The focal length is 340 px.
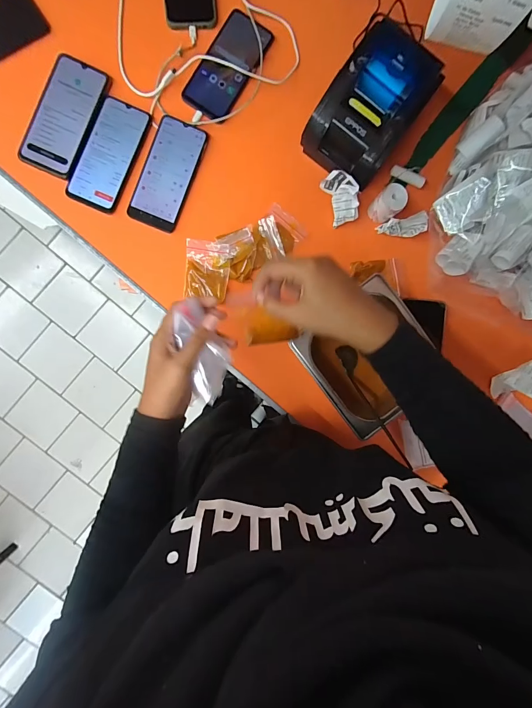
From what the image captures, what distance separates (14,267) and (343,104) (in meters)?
1.343

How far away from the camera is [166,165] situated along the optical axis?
519 millimetres

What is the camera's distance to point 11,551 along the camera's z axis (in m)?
1.341

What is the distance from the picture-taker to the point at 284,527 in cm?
25.1

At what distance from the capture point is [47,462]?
1.321m

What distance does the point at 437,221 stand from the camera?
0.524m

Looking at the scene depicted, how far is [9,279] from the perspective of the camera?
4.243 ft

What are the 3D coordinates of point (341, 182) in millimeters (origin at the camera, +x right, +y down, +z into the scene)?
(114, -260, 506)

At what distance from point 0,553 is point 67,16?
1.702m

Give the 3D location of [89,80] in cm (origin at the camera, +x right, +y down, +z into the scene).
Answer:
(-26.9, -41.7, 51.1)

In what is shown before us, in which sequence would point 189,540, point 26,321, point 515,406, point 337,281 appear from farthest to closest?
1. point 26,321
2. point 515,406
3. point 337,281
4. point 189,540

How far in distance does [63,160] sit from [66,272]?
0.931 metres

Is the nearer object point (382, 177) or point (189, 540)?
point (189, 540)

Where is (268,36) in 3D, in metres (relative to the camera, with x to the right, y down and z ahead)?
(0.003, -0.503, 0.532)

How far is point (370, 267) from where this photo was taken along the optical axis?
548mm

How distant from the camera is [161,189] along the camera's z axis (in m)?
0.519

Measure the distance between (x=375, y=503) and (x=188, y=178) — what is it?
51.4cm

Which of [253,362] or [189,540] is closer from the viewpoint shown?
[189,540]

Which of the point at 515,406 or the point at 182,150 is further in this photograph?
the point at 515,406

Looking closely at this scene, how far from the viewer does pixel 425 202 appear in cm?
57.0

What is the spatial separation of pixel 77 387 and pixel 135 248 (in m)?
0.705

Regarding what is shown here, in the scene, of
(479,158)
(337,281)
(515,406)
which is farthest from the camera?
(515,406)

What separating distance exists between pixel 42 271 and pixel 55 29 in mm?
951
